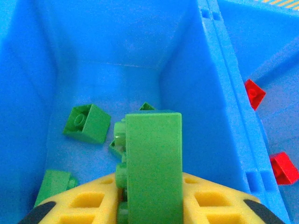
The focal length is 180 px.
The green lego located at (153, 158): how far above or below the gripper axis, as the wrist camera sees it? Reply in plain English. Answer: 29 mm up relative to the gripper axis.
